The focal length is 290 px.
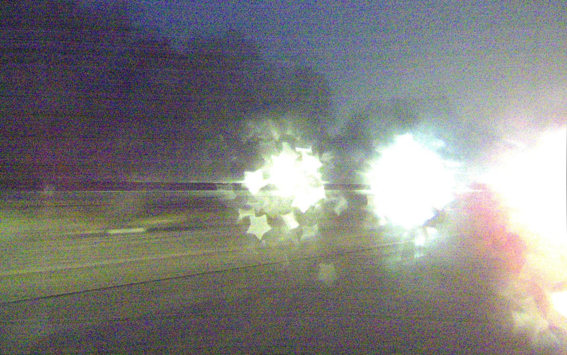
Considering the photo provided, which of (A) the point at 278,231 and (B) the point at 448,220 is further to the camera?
(B) the point at 448,220

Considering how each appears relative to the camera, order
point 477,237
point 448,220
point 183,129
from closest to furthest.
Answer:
point 477,237 → point 448,220 → point 183,129

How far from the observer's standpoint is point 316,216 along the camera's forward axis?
37.2 ft

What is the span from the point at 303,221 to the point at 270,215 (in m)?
1.34

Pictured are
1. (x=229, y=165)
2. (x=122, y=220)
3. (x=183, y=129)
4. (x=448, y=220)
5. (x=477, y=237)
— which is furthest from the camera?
(x=229, y=165)

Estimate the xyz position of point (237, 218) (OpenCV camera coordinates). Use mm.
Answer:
(-1625, 1253, 9803)

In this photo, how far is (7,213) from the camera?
756 centimetres

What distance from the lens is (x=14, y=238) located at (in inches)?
270

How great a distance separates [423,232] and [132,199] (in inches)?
337

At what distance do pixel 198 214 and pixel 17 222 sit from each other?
4.43 m

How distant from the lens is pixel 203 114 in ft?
112

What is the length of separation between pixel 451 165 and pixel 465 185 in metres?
11.4

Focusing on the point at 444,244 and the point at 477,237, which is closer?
the point at 444,244

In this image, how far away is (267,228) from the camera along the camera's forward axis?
8.50 meters

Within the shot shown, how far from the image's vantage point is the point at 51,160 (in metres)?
23.9

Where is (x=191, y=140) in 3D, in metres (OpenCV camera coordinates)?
(-12.19, -4.88, 37.73)

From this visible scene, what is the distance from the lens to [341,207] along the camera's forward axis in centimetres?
1275

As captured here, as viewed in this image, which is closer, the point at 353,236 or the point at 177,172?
the point at 353,236

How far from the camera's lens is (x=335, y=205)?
12814 millimetres

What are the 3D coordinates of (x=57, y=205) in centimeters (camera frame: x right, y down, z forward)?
(-617, 68, 786)

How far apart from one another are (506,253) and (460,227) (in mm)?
3134

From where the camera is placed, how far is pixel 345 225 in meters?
9.49

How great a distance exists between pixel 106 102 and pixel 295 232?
34.8 meters
